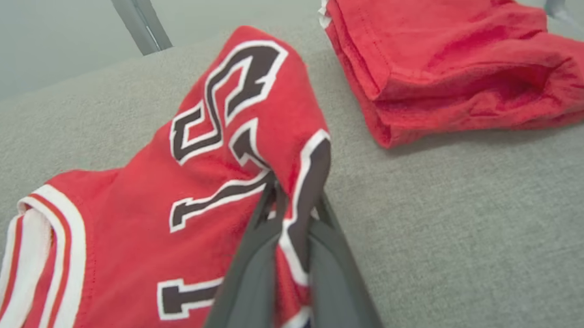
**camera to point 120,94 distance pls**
330 millimeters

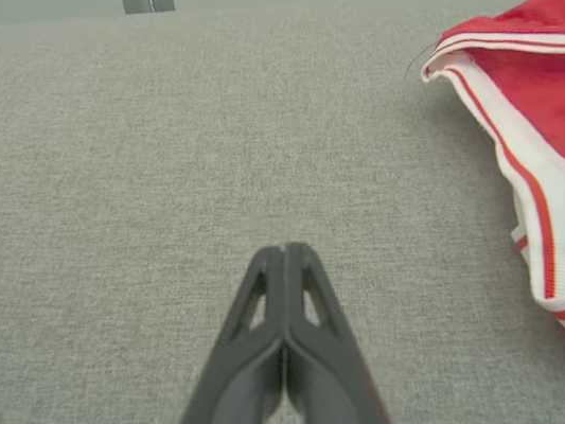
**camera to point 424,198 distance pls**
224 millimeters

